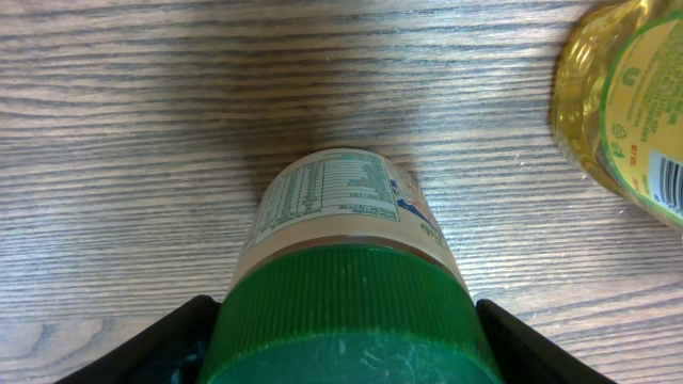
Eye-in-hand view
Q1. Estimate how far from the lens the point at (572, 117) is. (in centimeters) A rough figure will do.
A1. 11

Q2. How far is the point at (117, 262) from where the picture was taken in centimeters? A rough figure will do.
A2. 15

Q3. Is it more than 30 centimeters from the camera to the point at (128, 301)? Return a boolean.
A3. False

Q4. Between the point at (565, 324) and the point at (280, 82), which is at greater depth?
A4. point at (565, 324)

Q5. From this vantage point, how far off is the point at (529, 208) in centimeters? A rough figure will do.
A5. 14

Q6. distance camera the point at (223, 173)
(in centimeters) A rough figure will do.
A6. 13

